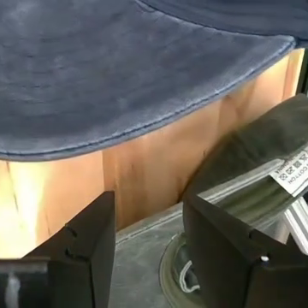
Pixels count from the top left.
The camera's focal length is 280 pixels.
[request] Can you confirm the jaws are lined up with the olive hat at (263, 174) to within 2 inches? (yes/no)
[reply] No
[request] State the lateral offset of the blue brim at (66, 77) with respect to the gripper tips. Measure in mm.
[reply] Left: 30 millimetres
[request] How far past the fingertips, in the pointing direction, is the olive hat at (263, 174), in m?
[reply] Around 0.051 metres
